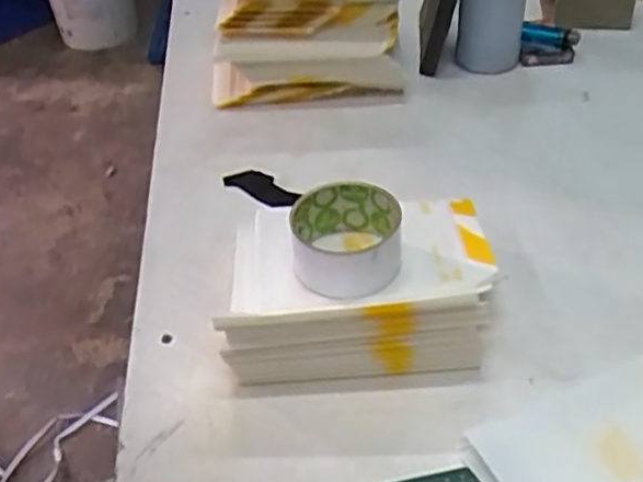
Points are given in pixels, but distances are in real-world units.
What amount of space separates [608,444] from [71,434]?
3.804 ft

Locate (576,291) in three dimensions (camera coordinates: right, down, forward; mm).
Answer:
(206, 41, 592)

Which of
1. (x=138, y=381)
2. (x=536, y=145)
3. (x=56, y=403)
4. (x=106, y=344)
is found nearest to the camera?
(x=138, y=381)

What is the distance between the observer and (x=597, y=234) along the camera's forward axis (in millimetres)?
630

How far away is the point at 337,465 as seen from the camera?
0.47 meters

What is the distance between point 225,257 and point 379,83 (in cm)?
34.9

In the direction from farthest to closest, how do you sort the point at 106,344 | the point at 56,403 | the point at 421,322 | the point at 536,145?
the point at 106,344 → the point at 56,403 → the point at 536,145 → the point at 421,322

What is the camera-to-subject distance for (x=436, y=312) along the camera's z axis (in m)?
0.49

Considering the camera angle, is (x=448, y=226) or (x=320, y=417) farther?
(x=448, y=226)

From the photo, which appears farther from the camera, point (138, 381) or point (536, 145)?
point (536, 145)

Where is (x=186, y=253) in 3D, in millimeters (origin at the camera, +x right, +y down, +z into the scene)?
(-119, 11, 659)

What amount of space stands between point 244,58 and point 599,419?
23.18 inches

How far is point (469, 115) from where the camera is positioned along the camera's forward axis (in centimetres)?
82.0

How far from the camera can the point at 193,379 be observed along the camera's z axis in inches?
21.43

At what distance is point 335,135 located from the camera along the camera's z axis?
808 mm

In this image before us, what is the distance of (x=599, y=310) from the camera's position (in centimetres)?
57.0

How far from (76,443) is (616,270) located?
3.593 ft

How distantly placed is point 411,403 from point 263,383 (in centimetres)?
10.6

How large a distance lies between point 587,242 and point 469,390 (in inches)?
7.71

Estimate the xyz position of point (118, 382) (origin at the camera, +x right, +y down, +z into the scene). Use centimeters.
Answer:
(-40.7, 28.5, 150.3)

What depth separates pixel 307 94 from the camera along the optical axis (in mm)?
907

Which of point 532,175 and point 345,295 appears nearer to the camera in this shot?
point 345,295

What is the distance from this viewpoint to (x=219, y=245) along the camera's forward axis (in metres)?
0.66
